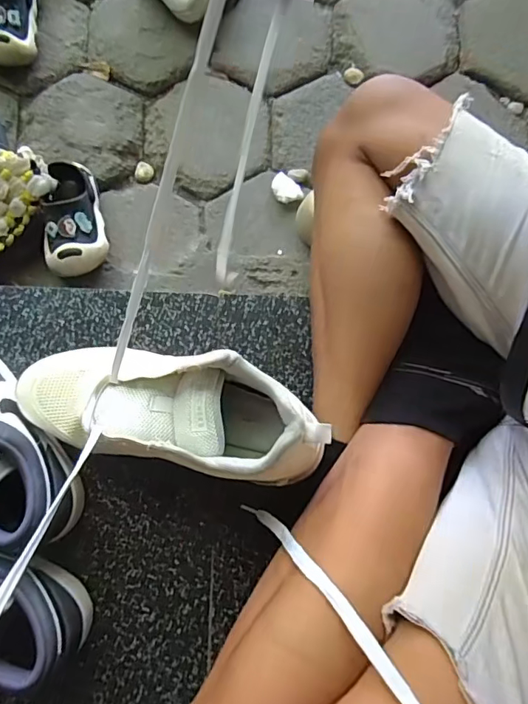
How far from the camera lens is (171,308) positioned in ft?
1.783

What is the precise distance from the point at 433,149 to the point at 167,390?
12.62 inches

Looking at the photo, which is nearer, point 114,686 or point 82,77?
point 114,686

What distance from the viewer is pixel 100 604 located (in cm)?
49.0

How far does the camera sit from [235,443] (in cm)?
46.5

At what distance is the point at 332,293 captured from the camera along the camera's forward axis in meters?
0.472

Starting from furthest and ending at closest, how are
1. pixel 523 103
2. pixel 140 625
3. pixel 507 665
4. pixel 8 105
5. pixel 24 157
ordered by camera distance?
pixel 523 103 → pixel 8 105 → pixel 24 157 → pixel 140 625 → pixel 507 665

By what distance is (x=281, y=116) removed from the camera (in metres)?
0.764

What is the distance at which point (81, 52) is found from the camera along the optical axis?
757 millimetres

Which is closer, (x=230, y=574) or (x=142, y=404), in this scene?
(x=142, y=404)

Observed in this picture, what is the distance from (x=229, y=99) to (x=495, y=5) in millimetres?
458

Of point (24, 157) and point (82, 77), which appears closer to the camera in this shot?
point (24, 157)

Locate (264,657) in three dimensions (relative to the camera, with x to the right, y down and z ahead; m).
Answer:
(-0.002, 0.195, 0.337)

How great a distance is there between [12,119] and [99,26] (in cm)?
21.6

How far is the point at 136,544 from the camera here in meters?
0.503

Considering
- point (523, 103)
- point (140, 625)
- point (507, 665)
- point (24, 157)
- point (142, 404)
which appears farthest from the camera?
point (523, 103)

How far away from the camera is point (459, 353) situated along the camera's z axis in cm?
48.8

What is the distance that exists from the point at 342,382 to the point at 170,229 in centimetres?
38.1

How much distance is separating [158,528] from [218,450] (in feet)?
0.480

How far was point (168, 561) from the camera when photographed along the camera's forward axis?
0.505 m

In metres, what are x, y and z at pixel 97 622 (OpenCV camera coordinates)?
(-0.164, 0.261, 0.486)

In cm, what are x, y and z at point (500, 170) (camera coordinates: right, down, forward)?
(21.0, -16.5, 46.0)

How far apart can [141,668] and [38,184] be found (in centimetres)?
57.8
